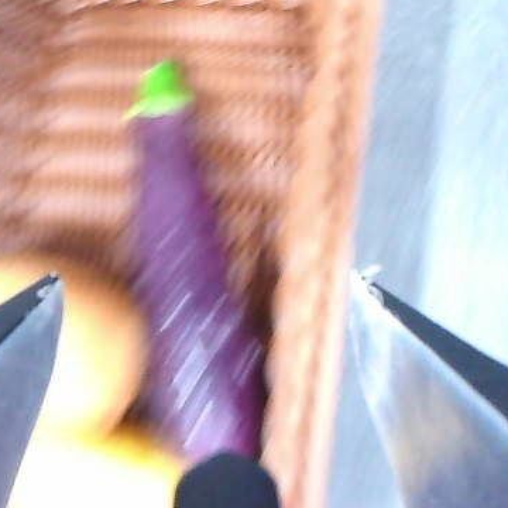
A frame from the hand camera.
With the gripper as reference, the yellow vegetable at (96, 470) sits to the left.
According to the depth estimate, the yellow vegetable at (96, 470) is 2.1 in from the camera.
